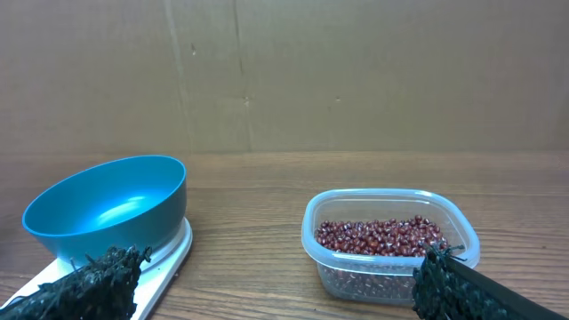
> lateral offset of the white scale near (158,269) from the gripper fingers?
13.9 centimetres to the left
> How big is the sideways gap from the hand to the blue bowl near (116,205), and which way?
23.2 centimetres to the left
> How far does the hand need to go straight ahead to be even with the blue bowl?
26.1 centimetres
> distance camera the white scale
32.0 centimetres
